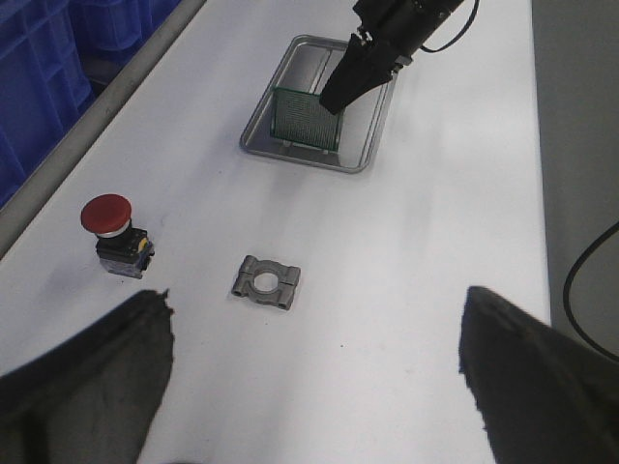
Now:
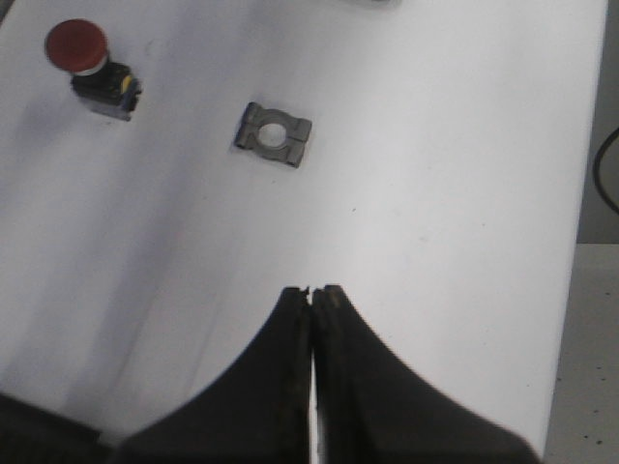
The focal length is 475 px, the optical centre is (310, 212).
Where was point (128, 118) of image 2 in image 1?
[140, 276]
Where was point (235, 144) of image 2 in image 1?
[232, 291]
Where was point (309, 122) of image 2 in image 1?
[298, 269]
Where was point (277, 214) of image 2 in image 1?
[270, 352]
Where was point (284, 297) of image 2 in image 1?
on the gripper
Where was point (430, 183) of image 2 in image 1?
[410, 318]
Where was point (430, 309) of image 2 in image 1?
[424, 442]
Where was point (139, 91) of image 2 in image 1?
[152, 253]
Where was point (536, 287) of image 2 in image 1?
hidden
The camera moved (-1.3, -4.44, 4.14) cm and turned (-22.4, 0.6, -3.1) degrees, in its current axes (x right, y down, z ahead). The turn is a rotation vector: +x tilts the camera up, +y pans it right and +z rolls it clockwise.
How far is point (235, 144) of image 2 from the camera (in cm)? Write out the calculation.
In image 1: (232, 291)
Lens distortion: small
Corrected for the turn = (232, 291) rotated by (22.4, -0.6, 3.1) degrees = (227, 98)
Shift in y = 98 - 144 = -46 px
Pixels from centre = 98 - 212 = -114 px
Depth = (focal length × move down - pixels from centre × move ahead) / shift = (475 × (-4.44) - (-114) × 4.14) / (-46) = (-2109 - (-471.96)) / (-46) = -1637.04 / (-46) = 35.6 cm
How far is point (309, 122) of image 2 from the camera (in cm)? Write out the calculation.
In image 1: (298, 269)
Lens distortion: small
Corrected for the turn = (298, 269) rotated by (22.4, -0.6, 3.1) degrees = (295, 79)
Shift in y = 79 - 122 = -43 px
Pixels from centre = 79 - 212 = -133 px
Depth = (focal length × move down - pixels from centre × move ahead) / shift = (475 × (-4.44) - (-133) × 4.14) / (-43) = (-2109 - (-550.62)) / (-43) = -1558.38 / (-43) = 36.2 cm
